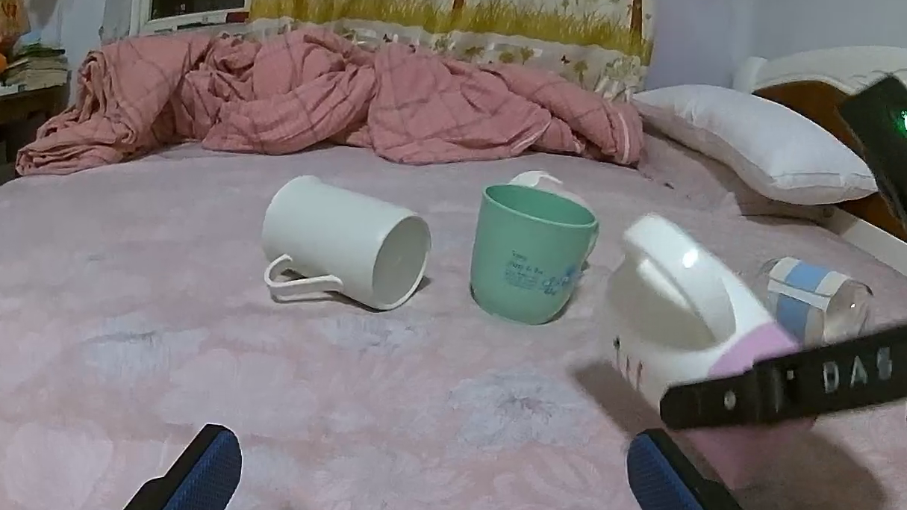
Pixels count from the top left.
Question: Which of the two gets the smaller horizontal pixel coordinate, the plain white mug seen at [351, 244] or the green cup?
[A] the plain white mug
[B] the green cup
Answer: A

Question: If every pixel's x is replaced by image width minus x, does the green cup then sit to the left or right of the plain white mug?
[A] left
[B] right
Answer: A

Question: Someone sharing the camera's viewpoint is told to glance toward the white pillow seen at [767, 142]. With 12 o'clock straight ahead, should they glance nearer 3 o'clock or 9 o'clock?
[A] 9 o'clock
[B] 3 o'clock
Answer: B

